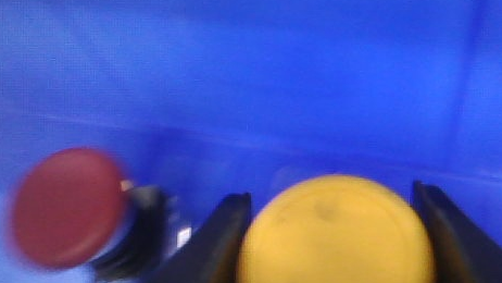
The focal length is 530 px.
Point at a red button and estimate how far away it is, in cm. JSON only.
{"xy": [70, 202], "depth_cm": 17.0}
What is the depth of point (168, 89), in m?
0.221
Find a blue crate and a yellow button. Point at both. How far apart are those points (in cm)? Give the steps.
Blue crate: at (261, 14), depth ≈ 16.6 cm
Yellow button: at (336, 260), depth ≈ 9.0 cm
Offset across the image ≈ 5.5 cm
Depth offset = 16.6 - 9.0 = 7.6 cm
Distance = sqrt(offset across the image^2 + depth offset^2) = sqrt(5.5^2 + 7.6^2) = 9.4 cm
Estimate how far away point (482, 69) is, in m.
0.166
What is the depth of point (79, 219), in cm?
16.7
